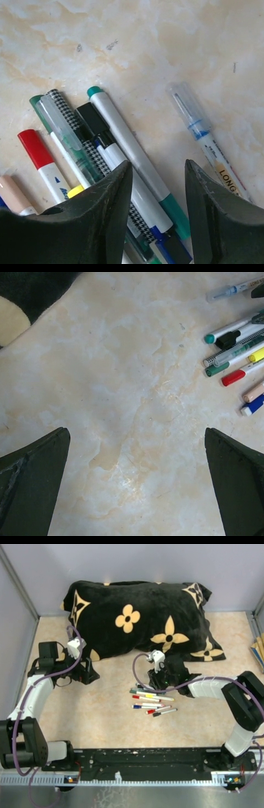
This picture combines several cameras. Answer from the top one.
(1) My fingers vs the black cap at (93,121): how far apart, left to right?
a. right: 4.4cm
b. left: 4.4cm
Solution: b.
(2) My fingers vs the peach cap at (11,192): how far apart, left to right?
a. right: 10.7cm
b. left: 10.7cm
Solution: b.
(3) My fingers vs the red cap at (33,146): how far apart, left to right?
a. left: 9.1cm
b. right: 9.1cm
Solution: a.
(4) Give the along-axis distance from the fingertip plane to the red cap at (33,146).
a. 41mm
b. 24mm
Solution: b.
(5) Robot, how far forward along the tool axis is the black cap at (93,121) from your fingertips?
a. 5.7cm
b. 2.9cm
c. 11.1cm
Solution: b.
